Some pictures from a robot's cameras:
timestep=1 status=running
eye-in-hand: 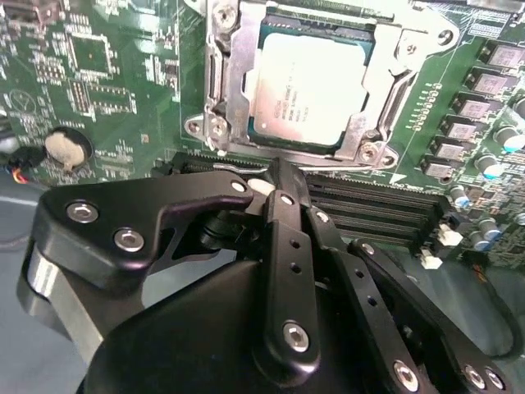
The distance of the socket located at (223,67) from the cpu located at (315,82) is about 3.8 centimetres.
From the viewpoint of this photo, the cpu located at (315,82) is 13.0 centimetres away.
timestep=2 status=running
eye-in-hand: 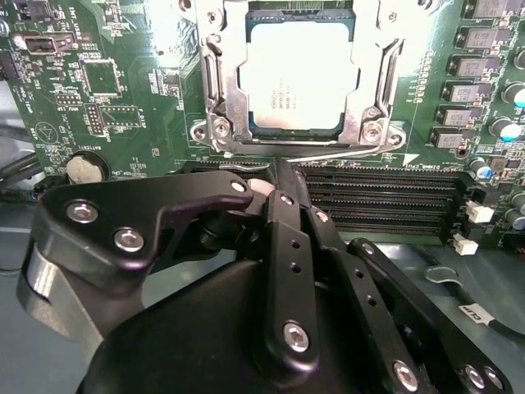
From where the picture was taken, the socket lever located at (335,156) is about 16.1 centimetres away.
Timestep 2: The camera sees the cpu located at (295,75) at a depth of 13.7 centimetres.
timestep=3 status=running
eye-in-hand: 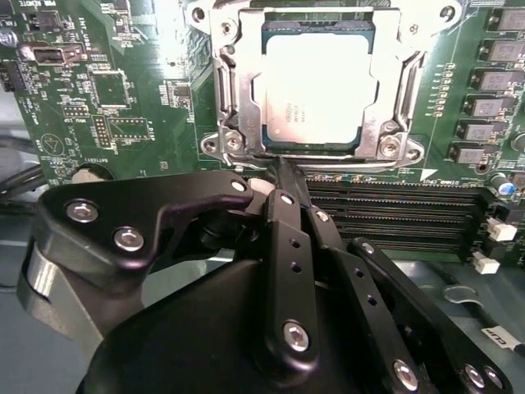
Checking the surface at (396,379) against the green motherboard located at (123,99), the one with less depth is the surface at (396,379).
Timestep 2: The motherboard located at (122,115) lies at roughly 16.4 centimetres from the camera.
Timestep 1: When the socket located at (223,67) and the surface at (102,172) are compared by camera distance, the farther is the surface at (102,172).
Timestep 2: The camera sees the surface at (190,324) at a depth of 6.3 centimetres.
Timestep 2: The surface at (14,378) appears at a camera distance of 12.4 centimetres.
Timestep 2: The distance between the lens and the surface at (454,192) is 16.1 centimetres.
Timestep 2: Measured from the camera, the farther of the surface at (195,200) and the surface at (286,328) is the surface at (195,200).
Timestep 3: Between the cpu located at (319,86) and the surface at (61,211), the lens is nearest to the surface at (61,211).
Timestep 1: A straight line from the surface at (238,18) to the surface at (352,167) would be 8.5 centimetres long.
